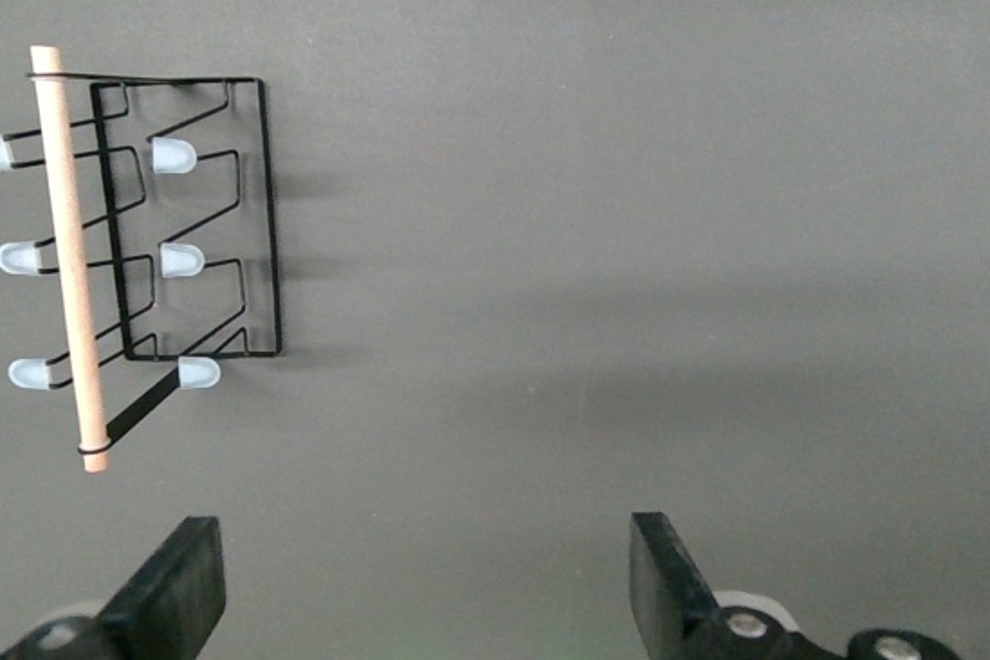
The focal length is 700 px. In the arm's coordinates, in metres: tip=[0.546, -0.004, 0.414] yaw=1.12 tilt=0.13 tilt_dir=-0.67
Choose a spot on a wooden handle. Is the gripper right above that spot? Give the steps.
Wooden handle: at (44, 58)
Going straight down, the gripper lands at: (474, 262)
Offset right in the image ~ -0.220 m
Offset up in the image ~ 0.146 m
Image right, in the arm's axes = (cos(yaw), sin(yaw)) = (cos(1.12), sin(1.12)) = (0.436, 0.900)
Image up, in the arm's axes = (-sin(yaw), cos(yaw)) = (-0.900, 0.436)
Move = offset right * image right + offset up * image up = -0.220 * (0.436, 0.900) + 0.146 * (-0.900, 0.436) = (-0.227, -0.134) m
Target = tip + move = (0.546, -0.004) + (-0.227, -0.134) = (0.319, -0.138) m
Length of the move = sqrt((-0.227)**2 + (-0.134)**2) = 0.264 m
Lined up (within 0.02 m)? 0.264 >= 0.02, so no
